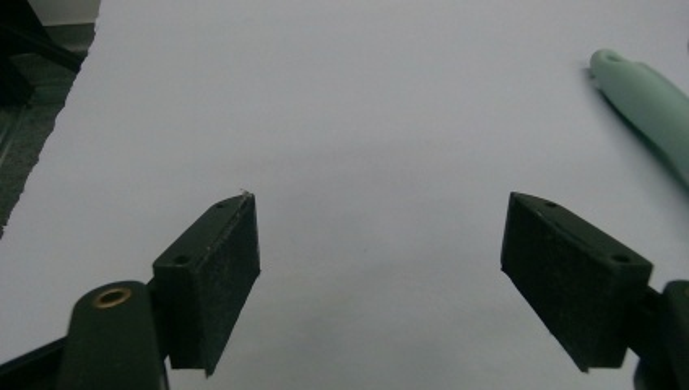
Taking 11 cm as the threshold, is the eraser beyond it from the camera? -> This photo doesn't show any eraser.
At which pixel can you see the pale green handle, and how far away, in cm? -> (645, 101), 19.3 cm
